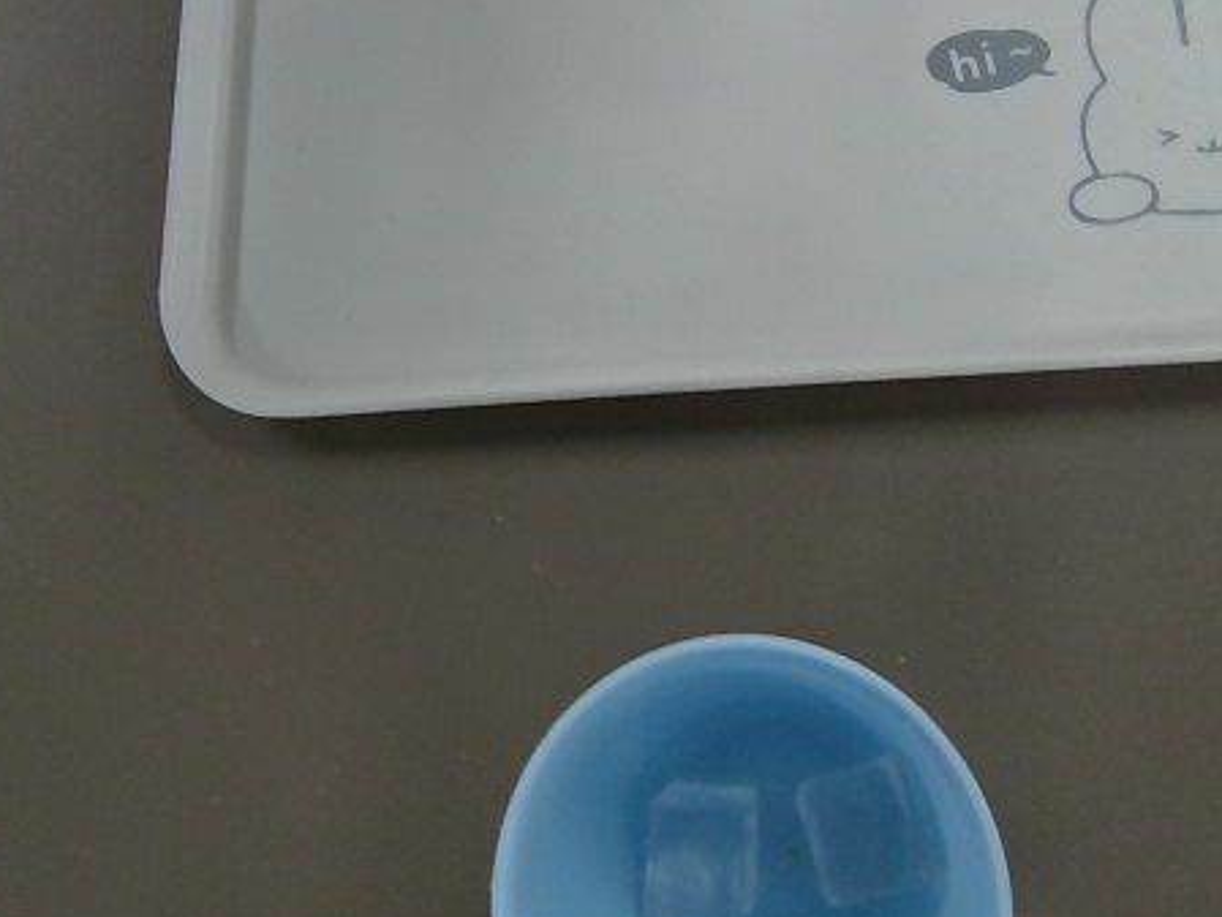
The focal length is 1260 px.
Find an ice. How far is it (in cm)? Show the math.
Pixel: (700, 861)
Edge pixels: (645, 854), (754, 862)
Size in the image = sqrt((754 - 645)^2 + (862 - 854)^2) = 109 px
Real size ≈ 2.2 cm
Depth = focal length * real size / size in the image = 1260 * 2.2 / 109 = 25.4 cm
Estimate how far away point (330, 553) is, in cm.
29.6
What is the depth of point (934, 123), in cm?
29.9
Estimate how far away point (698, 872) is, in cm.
24.8
